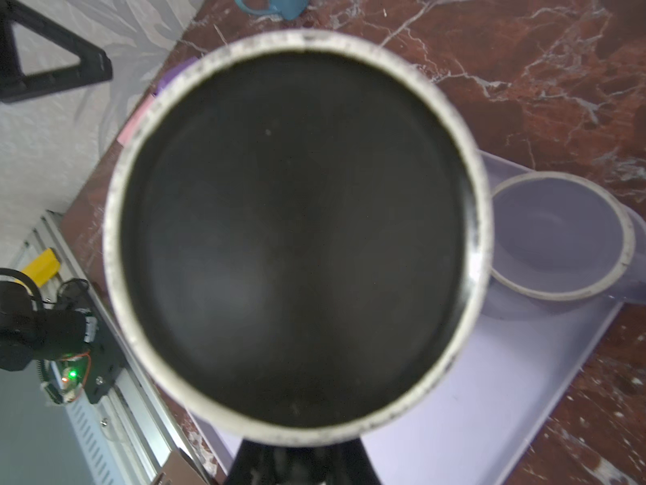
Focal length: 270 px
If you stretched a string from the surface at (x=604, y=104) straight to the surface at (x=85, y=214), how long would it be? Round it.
They're about 0.73 m apart.
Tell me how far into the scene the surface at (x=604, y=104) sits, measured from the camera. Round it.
0.27 m or so.
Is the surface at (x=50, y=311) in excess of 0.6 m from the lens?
No.
